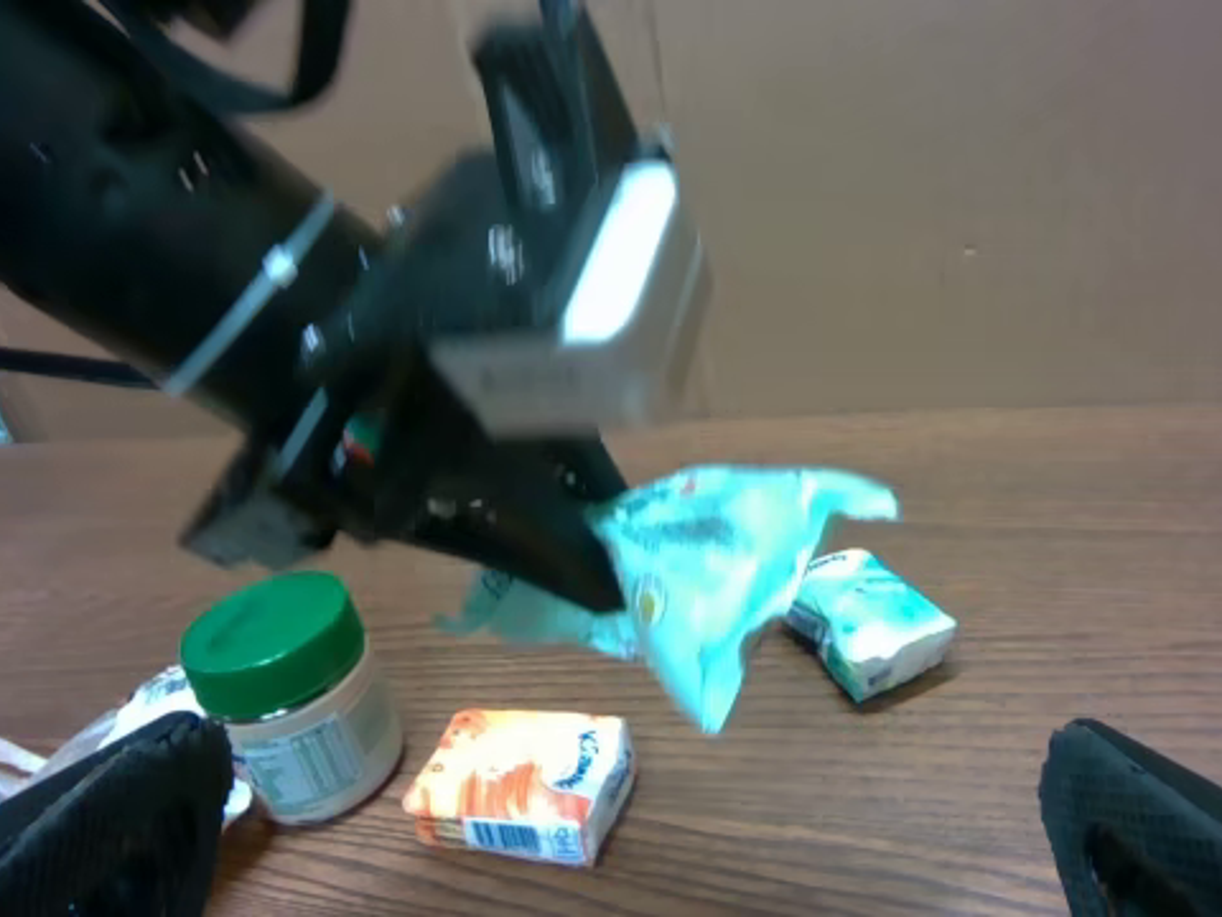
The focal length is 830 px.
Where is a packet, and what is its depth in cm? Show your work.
Position in the image: (520, 790)
Edges: (423, 767), (627, 796)
Size in the image = √((627 − 423)² + (796 − 767)²) = 206 px
Actual size ≈ 8.0 cm
Depth = focal length × actual size / size in the image = 830 × 8.0 / 206 = 32.2 cm
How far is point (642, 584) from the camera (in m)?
0.202
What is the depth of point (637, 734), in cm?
35.7
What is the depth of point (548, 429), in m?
0.151
